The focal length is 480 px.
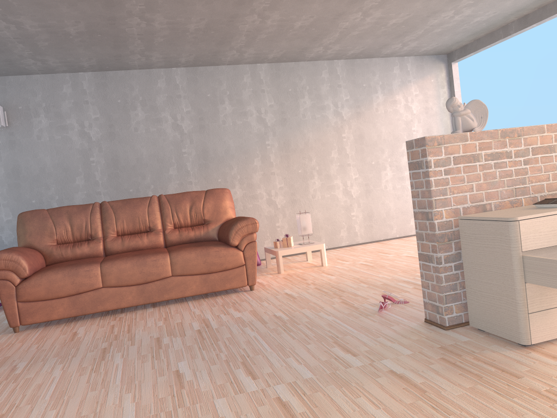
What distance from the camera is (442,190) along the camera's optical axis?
2617 millimetres

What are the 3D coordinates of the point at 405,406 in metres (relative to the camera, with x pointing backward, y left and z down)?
(-1.82, -0.48, 0.75)

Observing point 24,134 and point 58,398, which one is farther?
point 24,134

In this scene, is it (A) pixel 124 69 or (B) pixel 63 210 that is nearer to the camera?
(B) pixel 63 210

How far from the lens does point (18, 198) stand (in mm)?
5348

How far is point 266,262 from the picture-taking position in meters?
5.49

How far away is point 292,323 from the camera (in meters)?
3.13

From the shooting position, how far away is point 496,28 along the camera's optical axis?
5.80m

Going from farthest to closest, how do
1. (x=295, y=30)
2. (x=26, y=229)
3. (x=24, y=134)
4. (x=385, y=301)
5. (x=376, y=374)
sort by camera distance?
(x=24, y=134), (x=295, y=30), (x=26, y=229), (x=385, y=301), (x=376, y=374)

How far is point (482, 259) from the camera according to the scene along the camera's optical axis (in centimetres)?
243

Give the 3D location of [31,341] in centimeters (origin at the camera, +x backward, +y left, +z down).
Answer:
(-348, 178, 95)

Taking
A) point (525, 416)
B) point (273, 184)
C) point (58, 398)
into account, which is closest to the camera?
point (525, 416)

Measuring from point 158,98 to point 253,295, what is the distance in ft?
9.53

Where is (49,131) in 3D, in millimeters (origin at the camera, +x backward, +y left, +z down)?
(-5430, 2581, -866)

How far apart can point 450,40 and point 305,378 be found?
5.27m

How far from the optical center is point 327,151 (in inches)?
250

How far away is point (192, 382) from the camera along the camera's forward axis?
7.62 ft

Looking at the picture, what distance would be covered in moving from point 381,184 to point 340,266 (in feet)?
6.51

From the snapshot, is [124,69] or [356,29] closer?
[356,29]

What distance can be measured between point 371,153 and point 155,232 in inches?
126

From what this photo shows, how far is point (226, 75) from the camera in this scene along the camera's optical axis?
5970mm

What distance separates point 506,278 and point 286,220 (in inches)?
159

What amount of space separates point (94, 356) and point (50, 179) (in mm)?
3141
